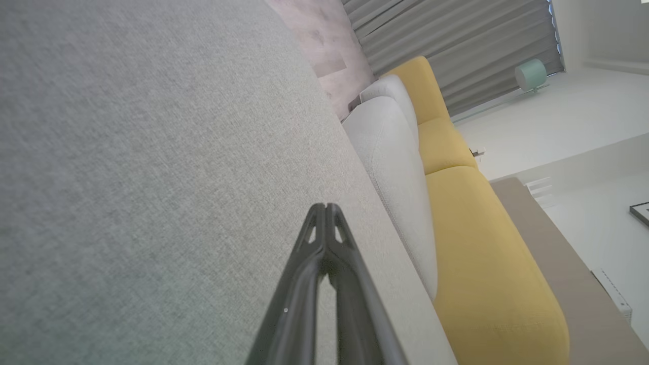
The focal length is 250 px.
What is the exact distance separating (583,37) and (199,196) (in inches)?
164.65

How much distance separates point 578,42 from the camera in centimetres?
257.4

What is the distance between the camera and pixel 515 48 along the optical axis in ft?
9.299

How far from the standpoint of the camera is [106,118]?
11.6 cm

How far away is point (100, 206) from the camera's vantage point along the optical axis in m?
0.105

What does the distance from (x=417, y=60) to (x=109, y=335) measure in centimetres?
313.9

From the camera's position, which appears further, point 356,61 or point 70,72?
point 356,61

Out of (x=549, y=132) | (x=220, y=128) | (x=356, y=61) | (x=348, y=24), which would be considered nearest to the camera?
(x=220, y=128)

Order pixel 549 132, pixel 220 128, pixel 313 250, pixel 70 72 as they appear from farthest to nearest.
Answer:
pixel 549 132 → pixel 220 128 → pixel 70 72 → pixel 313 250

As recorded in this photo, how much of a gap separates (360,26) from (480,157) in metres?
2.274

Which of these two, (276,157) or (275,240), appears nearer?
(275,240)

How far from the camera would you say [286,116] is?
0.820ft

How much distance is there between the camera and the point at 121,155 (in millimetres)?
117

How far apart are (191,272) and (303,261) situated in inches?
3.40

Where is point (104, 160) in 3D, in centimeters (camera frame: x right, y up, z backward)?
(-10.2, 1.5, -11.1)

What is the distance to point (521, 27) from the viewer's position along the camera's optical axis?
2.719 m

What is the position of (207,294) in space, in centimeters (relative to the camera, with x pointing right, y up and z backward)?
(-6.3, -5.4, -13.1)

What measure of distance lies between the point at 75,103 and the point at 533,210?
72.11 inches

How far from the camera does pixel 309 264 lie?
0.241 feet

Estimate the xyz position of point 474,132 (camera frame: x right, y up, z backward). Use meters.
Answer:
(1.624, 0.663, -2.637)

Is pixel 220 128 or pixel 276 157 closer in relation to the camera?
pixel 220 128

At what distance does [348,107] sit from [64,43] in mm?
1843

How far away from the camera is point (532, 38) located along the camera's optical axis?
2.740 metres
